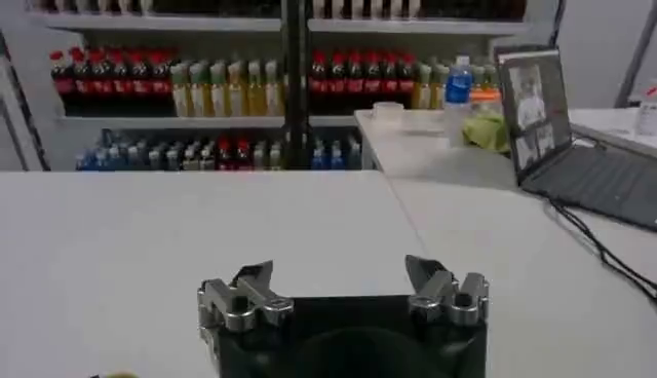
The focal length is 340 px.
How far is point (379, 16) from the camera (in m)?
1.310
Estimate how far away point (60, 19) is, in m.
1.198
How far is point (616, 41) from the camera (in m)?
1.862
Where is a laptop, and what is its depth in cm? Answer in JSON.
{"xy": [601, 180], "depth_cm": 62.9}
